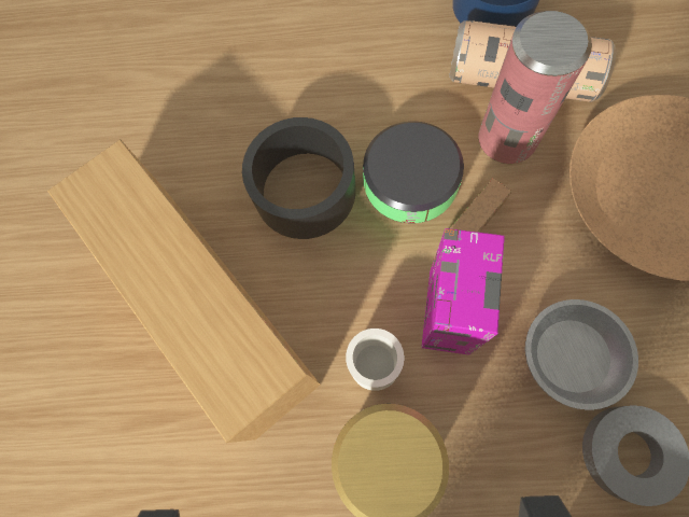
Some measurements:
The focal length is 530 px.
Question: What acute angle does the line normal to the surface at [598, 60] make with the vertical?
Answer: 22 deg.

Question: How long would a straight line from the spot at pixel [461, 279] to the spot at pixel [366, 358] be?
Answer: 0.125 m.

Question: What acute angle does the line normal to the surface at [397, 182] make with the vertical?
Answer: 0 deg.

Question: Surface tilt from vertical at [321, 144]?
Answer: 0 deg.

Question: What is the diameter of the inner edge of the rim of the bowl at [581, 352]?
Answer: 0.075 m.

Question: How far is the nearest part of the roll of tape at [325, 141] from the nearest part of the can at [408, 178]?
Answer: 0.007 m.

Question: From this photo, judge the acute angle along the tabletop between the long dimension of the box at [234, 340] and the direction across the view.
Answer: 50 deg.

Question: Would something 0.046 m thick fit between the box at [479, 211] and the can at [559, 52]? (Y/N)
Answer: N.

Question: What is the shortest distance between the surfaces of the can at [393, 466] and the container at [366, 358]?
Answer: 0.014 m.

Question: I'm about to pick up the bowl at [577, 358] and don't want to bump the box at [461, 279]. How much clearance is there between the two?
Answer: 0.038 m.

